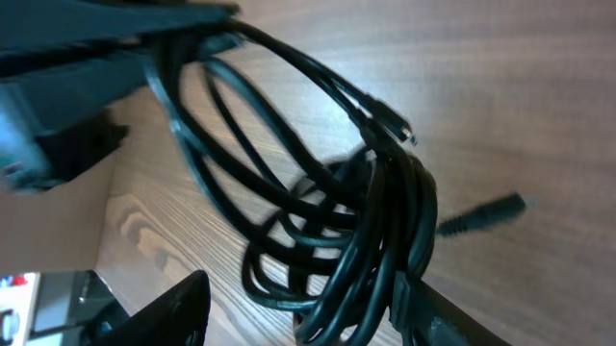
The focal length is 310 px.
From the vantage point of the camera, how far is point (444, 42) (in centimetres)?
30.1

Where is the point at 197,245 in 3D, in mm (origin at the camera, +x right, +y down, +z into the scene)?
(-179, 123, 521)

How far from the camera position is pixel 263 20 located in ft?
1.562

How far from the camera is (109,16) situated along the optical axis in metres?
0.101

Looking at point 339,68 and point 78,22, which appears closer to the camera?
point 78,22

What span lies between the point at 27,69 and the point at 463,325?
0.497 feet

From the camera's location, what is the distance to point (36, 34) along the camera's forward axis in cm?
9.8

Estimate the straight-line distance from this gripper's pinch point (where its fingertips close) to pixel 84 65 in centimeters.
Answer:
10.6

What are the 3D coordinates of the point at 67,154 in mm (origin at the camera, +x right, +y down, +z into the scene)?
(-99, -7, 129)

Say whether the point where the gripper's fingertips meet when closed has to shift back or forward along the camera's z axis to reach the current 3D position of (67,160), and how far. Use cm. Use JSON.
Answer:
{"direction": "forward", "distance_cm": 3.4}

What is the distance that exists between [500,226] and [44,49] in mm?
305

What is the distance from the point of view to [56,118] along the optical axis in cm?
11.1

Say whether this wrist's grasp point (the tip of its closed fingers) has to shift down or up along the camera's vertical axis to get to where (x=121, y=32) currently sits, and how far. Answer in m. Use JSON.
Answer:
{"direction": "up", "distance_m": 0.082}

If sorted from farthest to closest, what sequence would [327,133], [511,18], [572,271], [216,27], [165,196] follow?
1. [165,196]
2. [327,133]
3. [511,18]
4. [572,271]
5. [216,27]

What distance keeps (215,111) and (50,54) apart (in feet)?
1.401

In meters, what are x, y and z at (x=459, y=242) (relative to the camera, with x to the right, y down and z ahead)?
(0.137, 0.063, 0.274)

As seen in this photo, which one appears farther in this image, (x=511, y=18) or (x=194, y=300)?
(x=511, y=18)

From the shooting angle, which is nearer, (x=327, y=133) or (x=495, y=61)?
(x=495, y=61)

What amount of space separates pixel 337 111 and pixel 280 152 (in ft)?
0.325

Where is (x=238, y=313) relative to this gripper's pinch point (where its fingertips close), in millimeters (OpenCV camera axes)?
(-95, 167, 348)

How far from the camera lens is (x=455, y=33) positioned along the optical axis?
0.295 meters

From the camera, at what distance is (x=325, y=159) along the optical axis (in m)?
0.375

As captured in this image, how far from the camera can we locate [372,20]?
35.5cm

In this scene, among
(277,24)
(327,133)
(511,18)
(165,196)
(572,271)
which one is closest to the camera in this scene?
(572,271)

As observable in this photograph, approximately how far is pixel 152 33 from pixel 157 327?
96mm

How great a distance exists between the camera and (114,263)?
0.726 metres
